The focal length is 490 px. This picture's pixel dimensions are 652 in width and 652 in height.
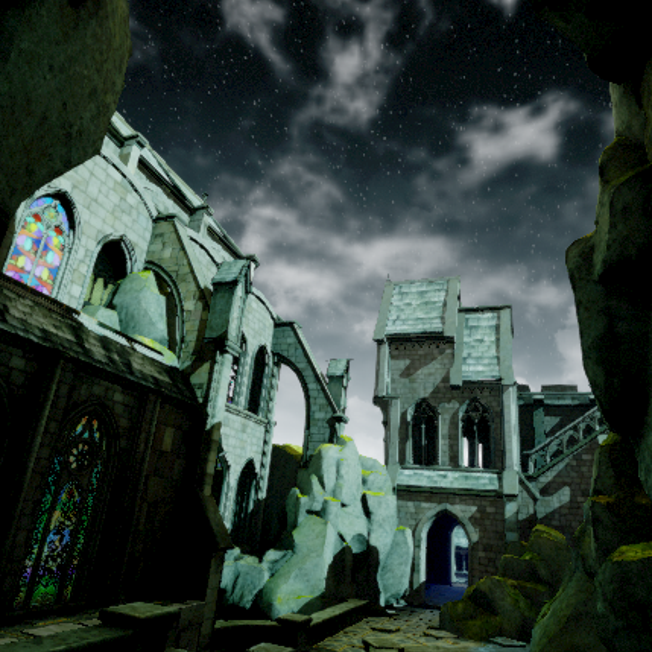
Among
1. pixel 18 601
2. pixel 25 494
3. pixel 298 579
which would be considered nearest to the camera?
pixel 25 494

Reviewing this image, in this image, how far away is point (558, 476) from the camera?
90.3ft

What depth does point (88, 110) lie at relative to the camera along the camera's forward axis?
31.8ft

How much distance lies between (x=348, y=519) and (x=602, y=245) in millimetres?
18401

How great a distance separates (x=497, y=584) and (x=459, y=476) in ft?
26.2

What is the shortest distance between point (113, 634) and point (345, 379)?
72.5 feet

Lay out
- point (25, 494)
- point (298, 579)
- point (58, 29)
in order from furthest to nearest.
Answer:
point (298, 579)
point (25, 494)
point (58, 29)

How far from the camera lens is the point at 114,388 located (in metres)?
13.3

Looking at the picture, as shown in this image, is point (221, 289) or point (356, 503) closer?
point (221, 289)

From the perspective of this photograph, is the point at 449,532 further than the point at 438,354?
Yes

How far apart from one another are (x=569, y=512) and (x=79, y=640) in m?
26.8

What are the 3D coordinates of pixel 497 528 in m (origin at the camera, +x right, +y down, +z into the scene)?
(9.44, 11.15, 26.41)

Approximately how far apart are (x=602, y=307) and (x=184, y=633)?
44.4ft

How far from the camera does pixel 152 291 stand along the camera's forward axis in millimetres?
18981

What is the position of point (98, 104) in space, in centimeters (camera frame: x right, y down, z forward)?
(-459, -445, 995)

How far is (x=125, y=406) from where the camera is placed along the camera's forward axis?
13616 mm

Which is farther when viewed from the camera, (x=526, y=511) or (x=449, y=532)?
(x=449, y=532)

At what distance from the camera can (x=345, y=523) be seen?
2420 centimetres

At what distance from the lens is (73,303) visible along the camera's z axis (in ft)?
55.5

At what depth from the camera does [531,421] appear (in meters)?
31.5

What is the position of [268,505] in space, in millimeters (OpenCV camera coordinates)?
(-3304, 10273, 27569)

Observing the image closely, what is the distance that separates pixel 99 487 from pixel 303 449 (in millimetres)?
15580

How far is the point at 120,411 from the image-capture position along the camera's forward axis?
44.1ft
